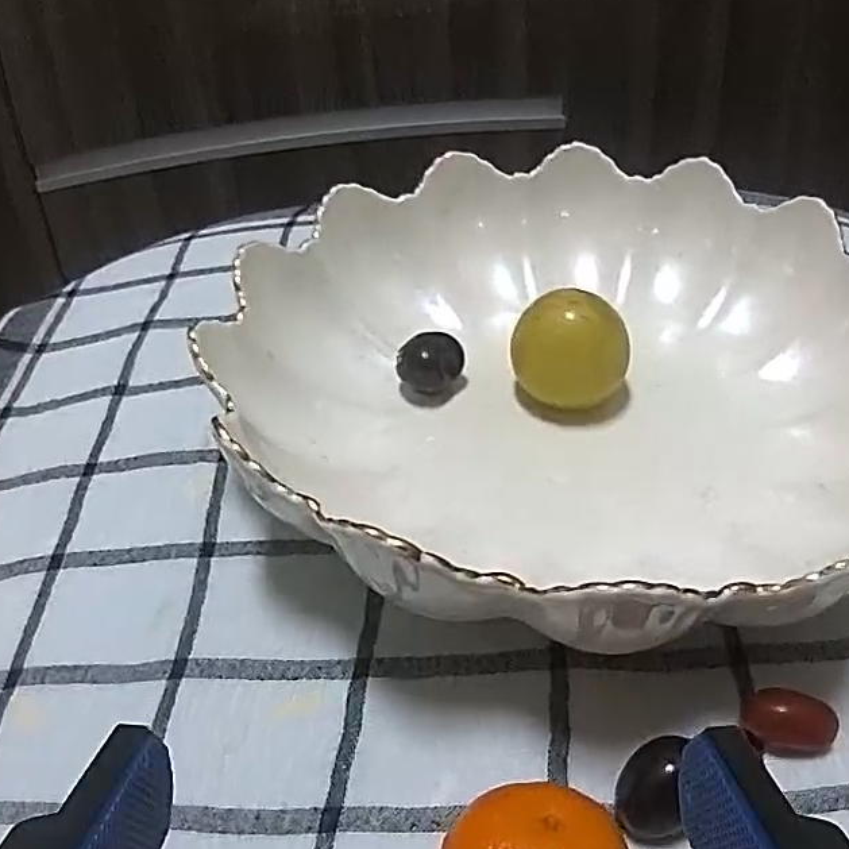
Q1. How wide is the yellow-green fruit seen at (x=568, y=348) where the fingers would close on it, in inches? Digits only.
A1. 1.8

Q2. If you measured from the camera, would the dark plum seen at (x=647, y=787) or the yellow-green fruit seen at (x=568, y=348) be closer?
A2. dark plum

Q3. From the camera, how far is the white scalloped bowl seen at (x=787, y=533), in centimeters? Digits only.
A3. 27.0

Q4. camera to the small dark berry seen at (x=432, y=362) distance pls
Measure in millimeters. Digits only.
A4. 325

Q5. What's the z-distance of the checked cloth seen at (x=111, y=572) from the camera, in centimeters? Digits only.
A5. 28.7

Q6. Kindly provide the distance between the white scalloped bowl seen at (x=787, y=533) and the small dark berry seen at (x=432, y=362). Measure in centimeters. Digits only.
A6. 15.1

